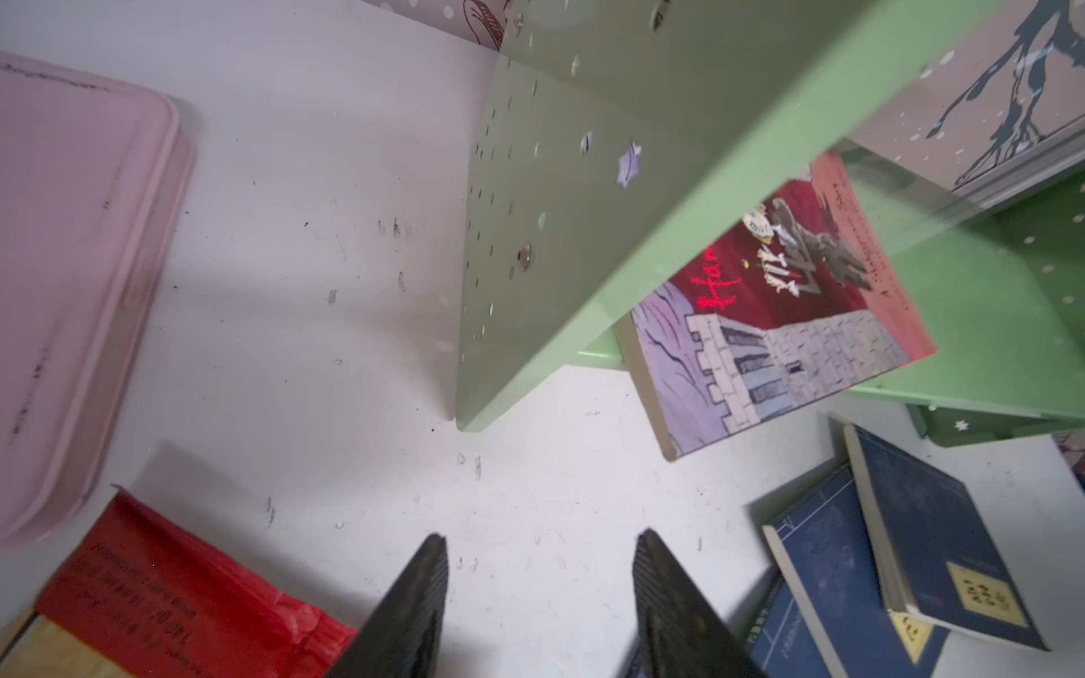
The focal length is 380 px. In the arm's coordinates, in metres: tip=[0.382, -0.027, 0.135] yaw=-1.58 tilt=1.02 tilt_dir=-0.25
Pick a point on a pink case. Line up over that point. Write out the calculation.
Pink case: pixel (96, 149)
Where the gripper would land: (452, 552)
Gap right in the picture ~ -0.187 m
Gap up in the picture ~ 0.151 m
Picture right, in the arm's axes = (cos(yaw), sin(yaw)) = (cos(-1.58), sin(-1.58)) = (-0.009, -1.000)
Picture up, in the arm's axes = (-sin(yaw), cos(yaw)) = (1.000, -0.009)
Move = gap right * picture right + gap up * picture up = -0.187 * (-0.009, -1.000) + 0.151 * (1.000, -0.009) = (0.153, 0.186) m
Goal = tip + move = (0.382, -0.027) + (0.153, 0.186) = (0.535, 0.159) m
Length of the move = sqrt(0.153**2 + 0.186**2) = 0.241 m
Lined up to begin with (within 0.02 m)? 0.241 >= 0.02, so no
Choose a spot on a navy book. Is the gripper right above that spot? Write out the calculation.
Navy book: pixel (868, 641)
Where the gripper would land: (452, 552)
Gap right in the picture ~ 0.278 m
Gap up in the picture ~ -0.049 m
Picture right, in the arm's axes = (cos(yaw), sin(yaw)) = (cos(-1.58), sin(-1.58)) = (-0.009, -1.000)
Picture up, in the arm's axes = (-sin(yaw), cos(yaw)) = (1.000, -0.009)
Move = gap right * picture right + gap up * picture up = 0.278 * (-0.009, -1.000) + (-0.049) * (1.000, -0.009) = (-0.052, -0.278) m
Goal = tip + move = (0.382, -0.027) + (-0.052, -0.278) = (0.330, -0.305) m
Length of the move = sqrt((-0.052)**2 + (-0.278)**2) = 0.283 m
Lined up (within 0.02 m)? 0.283 >= 0.02, so no
